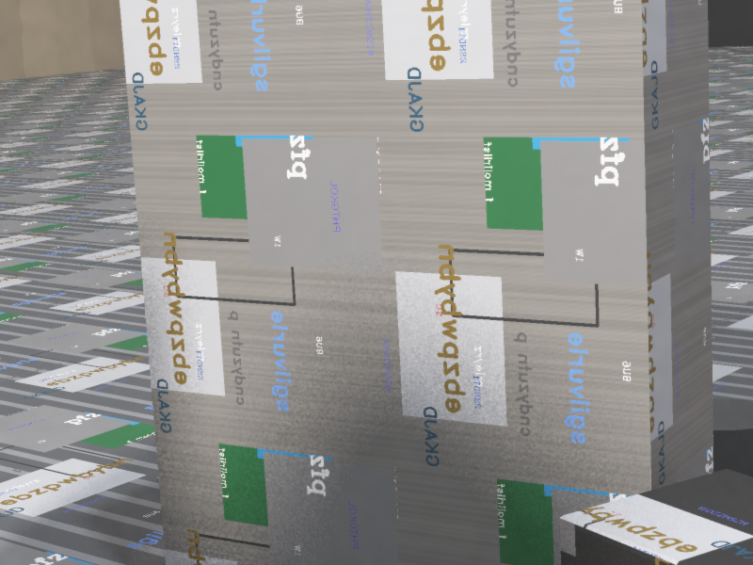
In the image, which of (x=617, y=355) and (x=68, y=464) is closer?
(x=617, y=355)

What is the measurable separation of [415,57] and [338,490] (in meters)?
0.150

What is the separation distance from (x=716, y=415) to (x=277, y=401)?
0.230 m

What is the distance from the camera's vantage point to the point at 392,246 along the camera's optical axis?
0.511 m

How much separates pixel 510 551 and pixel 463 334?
72 mm

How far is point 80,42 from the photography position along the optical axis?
14.936ft

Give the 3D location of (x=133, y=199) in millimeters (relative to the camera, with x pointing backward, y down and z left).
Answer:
(-1771, -93, 271)

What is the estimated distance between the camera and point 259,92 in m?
0.526

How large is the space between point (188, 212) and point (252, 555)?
0.124m

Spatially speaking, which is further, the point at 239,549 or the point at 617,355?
the point at 239,549

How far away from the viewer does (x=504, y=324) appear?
49.6 cm

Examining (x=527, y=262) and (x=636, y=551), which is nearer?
(x=636, y=551)

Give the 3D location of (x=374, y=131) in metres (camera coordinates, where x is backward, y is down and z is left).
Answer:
(-0.507, -0.048, 0.001)

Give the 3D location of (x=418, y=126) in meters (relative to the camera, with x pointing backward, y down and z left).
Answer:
(-0.498, -0.049, -0.013)

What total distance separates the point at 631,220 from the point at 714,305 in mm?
626

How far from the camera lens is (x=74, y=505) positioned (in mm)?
729

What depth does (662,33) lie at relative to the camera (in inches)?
18.48

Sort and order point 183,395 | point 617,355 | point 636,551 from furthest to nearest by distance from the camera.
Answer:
point 183,395 → point 617,355 → point 636,551

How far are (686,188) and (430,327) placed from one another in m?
0.092

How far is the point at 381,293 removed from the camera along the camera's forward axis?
0.517 metres

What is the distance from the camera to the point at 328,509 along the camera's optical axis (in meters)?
0.545

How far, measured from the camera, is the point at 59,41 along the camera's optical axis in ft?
14.744

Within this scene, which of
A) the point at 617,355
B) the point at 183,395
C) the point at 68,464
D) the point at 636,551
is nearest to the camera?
the point at 636,551
